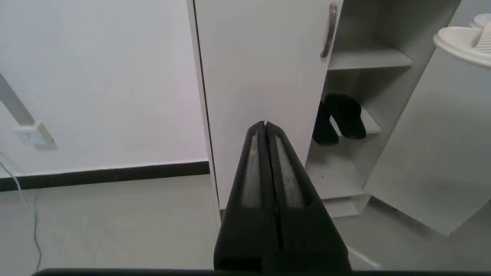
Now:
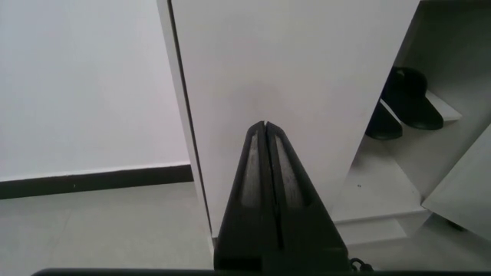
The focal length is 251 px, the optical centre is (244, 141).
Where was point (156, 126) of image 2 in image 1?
[179, 134]
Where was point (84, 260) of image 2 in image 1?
[128, 228]
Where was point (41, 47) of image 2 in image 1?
[109, 83]
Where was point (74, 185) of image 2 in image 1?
[116, 176]
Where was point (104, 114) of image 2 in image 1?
[144, 125]
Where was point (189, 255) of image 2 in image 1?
[203, 225]
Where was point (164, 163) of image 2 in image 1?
[183, 160]
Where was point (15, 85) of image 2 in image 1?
[89, 107]
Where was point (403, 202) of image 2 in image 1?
[351, 187]
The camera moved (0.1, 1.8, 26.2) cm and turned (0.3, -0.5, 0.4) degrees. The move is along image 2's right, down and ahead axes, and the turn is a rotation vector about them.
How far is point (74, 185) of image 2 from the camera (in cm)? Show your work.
Same point in image 1: (116, 176)
Lens distortion: small
Corrected for the turn = (116, 176) rotated by (-0.3, 0.5, -0.4) degrees = (119, 178)
Disparity in x = 119 - 74 = 45 px
Pixels from centre = 119 - 244 = -125 px
Depth = (focal length · move right - pixels from centre · move ahead) / disparity = (251 · 0.1 - (-125) · 26.2) / 45 = (25.1 - (-3275)) / 45 = 3300.1 / 45 = 73.3 cm
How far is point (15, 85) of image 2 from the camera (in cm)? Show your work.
Same point in image 1: (89, 107)
Lens distortion: small
Corrected for the turn = (89, 107) rotated by (-0.3, 0.5, -0.4) degrees = (92, 110)
Disparity in x = 92 - 15 = 77 px
Pixels from centre = 92 - 244 = -152 px
Depth = (focal length · move right - pixels from centre · move ahead) / disparity = (251 · 0.1 - (-152) · 26.2) / 77 = (25.1 - (-3982.4)) / 77 = 4007.5 / 77 = 52.0 cm
